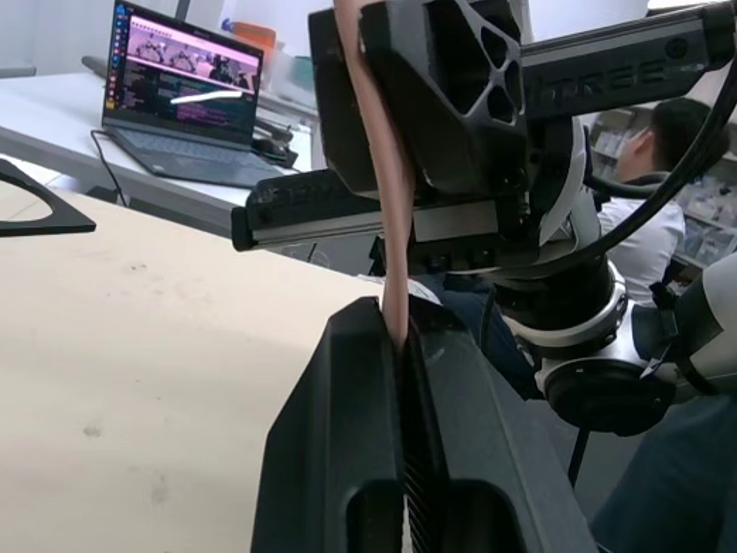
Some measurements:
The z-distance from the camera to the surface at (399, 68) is 74 mm.
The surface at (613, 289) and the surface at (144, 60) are 994 mm apart.
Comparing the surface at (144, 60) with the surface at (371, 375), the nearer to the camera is the surface at (371, 375).
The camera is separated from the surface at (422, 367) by 72 mm.
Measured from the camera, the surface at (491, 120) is 90 mm away.
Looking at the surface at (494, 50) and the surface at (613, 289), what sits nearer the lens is the surface at (494, 50).
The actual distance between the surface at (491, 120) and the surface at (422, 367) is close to 42 mm.
